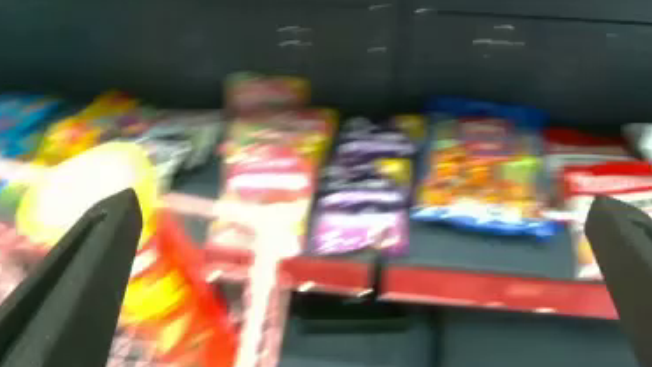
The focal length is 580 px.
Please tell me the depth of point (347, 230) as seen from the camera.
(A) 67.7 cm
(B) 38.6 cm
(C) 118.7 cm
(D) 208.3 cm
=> (A) 67.7 cm
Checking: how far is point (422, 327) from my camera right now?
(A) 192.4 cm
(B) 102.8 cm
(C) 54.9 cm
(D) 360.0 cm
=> (B) 102.8 cm
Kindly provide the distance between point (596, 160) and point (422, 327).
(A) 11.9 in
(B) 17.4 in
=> (B) 17.4 in
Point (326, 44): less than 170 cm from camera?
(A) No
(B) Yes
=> (B) Yes
